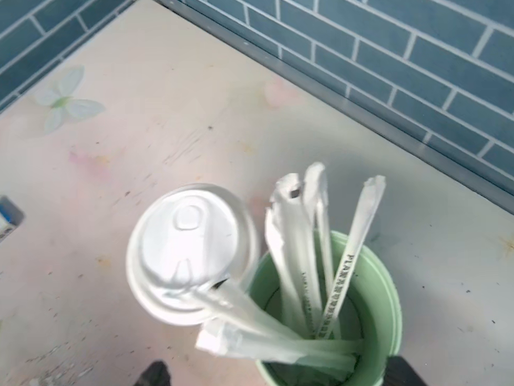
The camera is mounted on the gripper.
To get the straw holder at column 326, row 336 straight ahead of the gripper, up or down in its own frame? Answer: down
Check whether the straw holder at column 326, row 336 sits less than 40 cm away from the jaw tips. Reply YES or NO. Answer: YES
